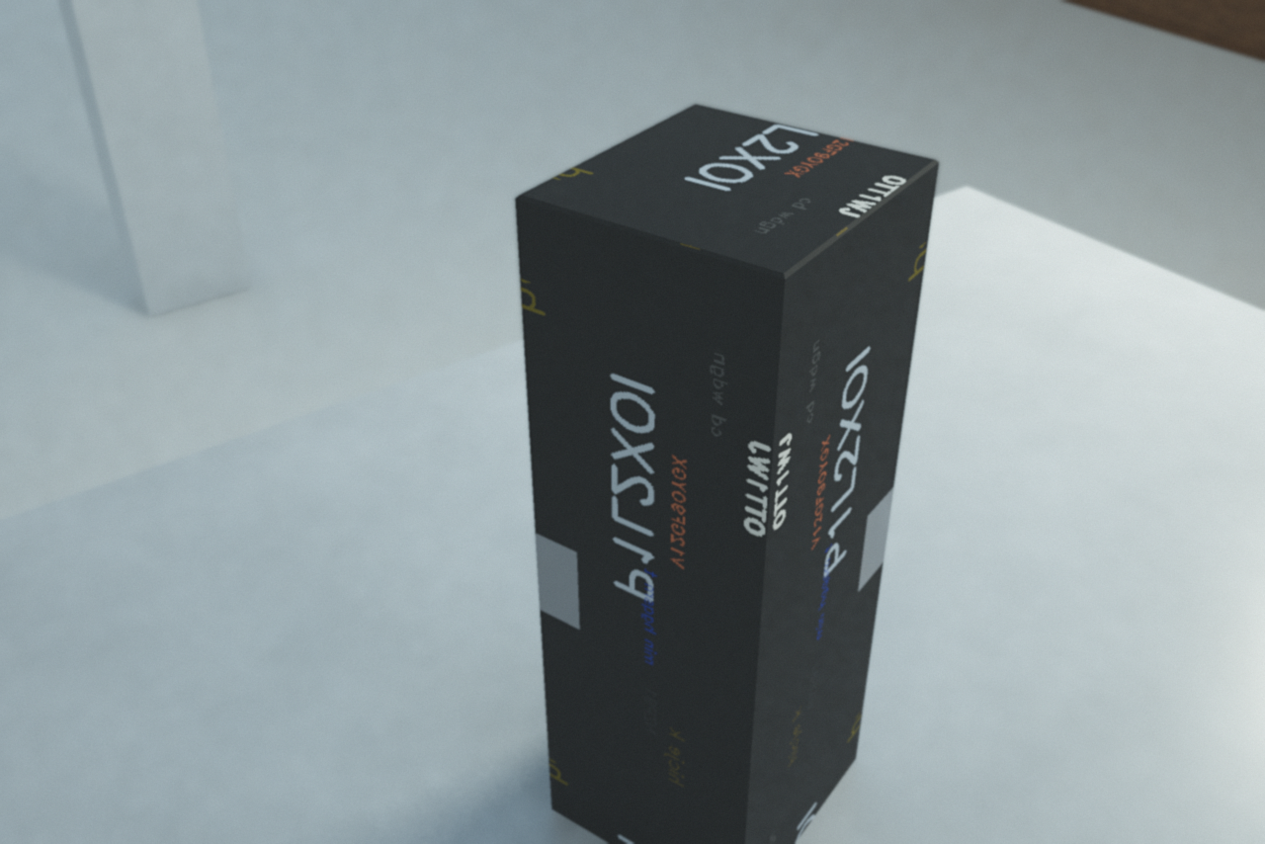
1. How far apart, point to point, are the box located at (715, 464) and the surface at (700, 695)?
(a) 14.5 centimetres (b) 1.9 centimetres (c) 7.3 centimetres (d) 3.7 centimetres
c
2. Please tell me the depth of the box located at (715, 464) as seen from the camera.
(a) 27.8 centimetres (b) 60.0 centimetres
a
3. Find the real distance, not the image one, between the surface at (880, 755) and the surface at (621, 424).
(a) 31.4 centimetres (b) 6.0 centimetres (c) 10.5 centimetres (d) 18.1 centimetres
d
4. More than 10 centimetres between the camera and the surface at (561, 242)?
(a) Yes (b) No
a
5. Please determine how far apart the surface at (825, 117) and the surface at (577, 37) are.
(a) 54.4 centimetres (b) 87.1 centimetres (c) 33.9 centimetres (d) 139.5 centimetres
b
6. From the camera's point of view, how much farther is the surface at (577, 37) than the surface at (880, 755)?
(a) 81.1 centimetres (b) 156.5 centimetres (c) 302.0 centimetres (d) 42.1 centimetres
c
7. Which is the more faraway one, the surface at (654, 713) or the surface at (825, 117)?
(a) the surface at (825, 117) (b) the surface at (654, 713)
a
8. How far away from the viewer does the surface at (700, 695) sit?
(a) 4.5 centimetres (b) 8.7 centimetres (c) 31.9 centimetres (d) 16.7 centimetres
c
